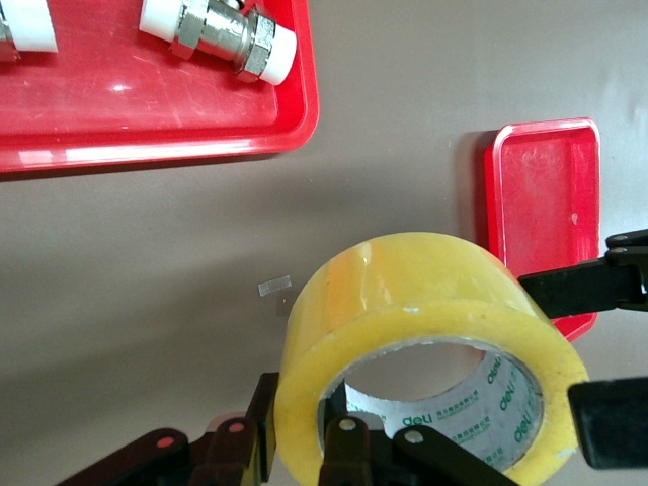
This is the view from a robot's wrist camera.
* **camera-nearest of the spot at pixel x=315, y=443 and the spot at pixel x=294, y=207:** The spot at pixel x=315, y=443.
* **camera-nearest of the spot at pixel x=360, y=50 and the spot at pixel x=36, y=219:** The spot at pixel x=36, y=219.
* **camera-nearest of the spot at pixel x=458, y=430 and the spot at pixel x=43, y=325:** The spot at pixel x=458, y=430.
